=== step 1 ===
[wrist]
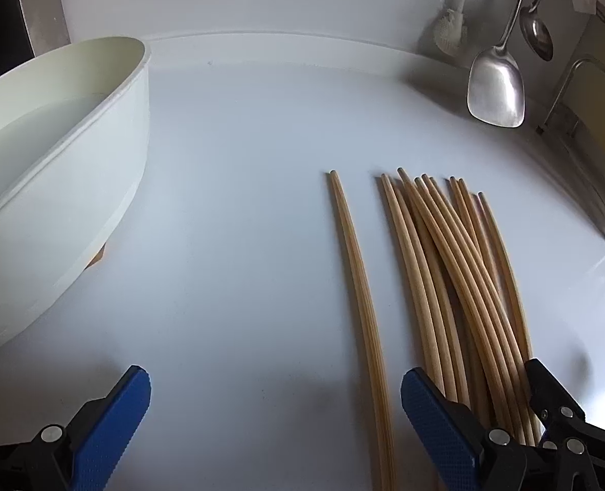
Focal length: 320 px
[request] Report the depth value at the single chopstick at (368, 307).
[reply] 0.147 m.
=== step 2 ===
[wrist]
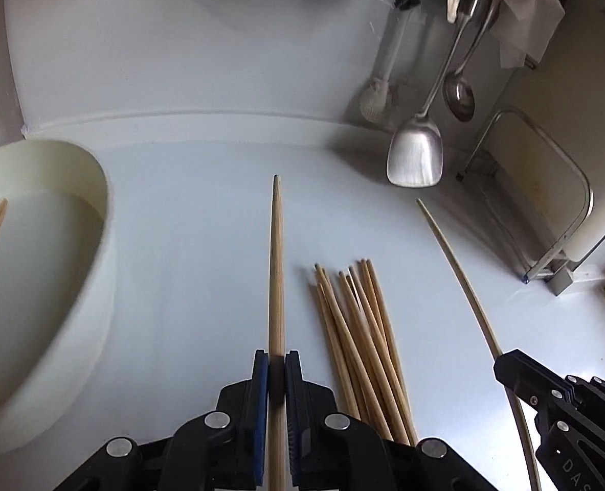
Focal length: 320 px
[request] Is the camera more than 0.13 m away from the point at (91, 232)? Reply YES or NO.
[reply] YES.
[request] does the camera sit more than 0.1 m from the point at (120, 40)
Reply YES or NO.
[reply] YES.
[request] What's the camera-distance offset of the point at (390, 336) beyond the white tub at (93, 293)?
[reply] 0.111 m.
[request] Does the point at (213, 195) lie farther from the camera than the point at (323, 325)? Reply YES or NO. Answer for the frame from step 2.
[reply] YES.
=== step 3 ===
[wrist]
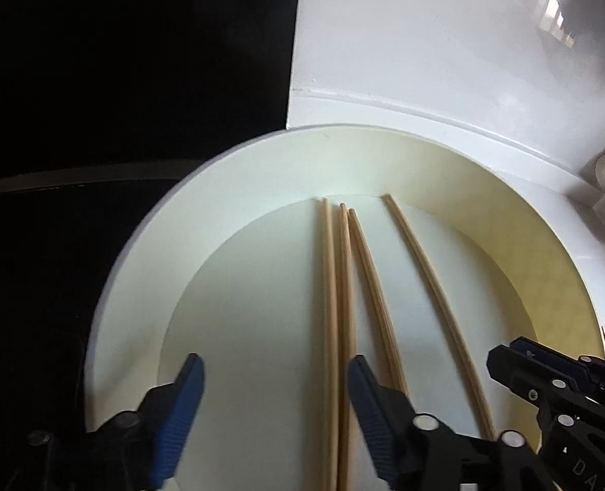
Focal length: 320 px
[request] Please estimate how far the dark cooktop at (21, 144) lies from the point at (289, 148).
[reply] 0.263 m.
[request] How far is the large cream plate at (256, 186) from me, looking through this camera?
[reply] 0.187 m.
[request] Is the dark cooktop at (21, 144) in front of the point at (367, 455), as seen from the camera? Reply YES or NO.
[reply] NO.
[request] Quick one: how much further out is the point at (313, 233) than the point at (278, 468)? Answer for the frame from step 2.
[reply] 0.214 m.
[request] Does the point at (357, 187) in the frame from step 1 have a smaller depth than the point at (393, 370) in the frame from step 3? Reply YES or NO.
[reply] NO.
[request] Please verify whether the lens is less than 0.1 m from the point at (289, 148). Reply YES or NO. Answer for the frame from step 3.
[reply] NO.
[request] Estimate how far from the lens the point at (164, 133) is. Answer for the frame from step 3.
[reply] 0.226 m.
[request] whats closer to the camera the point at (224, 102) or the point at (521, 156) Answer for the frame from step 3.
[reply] The point at (224, 102).
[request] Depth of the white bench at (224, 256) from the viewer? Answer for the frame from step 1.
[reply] 0.160 m.
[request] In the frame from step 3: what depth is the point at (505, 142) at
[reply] 0.316 m.
